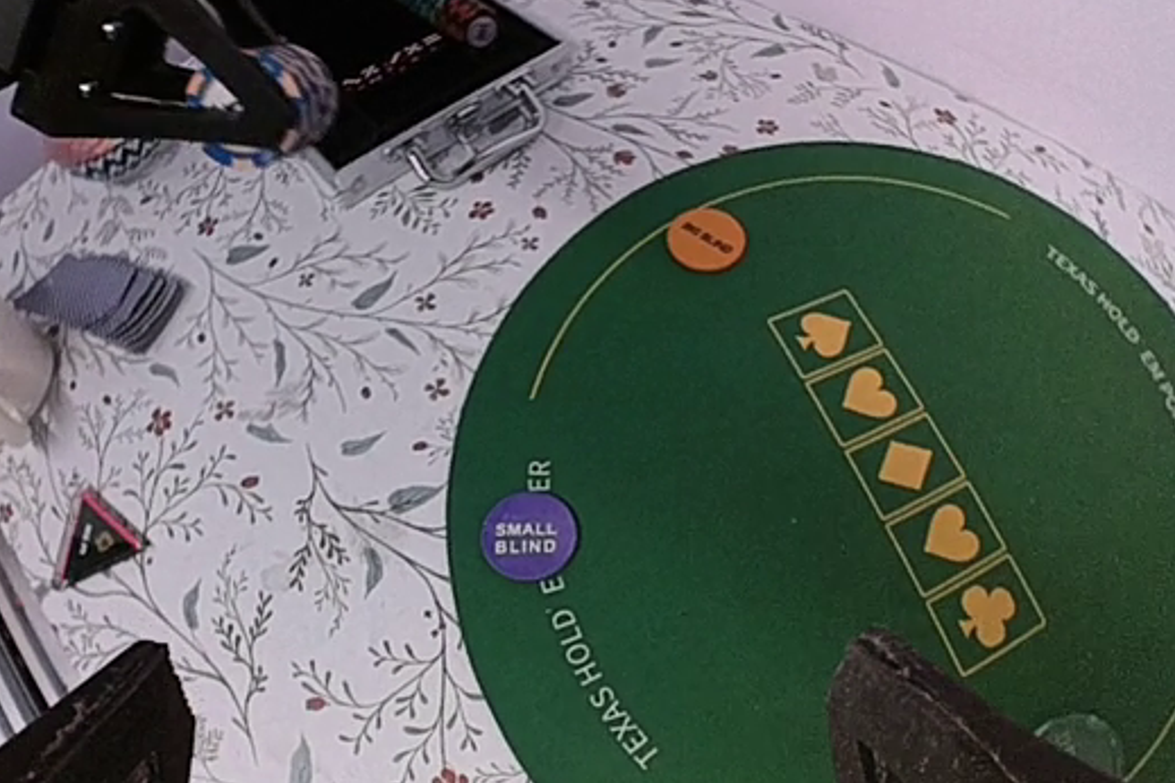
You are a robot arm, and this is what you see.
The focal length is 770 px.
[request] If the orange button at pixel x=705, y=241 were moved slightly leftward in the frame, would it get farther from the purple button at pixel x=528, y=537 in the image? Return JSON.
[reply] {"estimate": "no"}
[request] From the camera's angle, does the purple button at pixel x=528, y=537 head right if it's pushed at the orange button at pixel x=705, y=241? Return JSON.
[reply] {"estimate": "yes"}
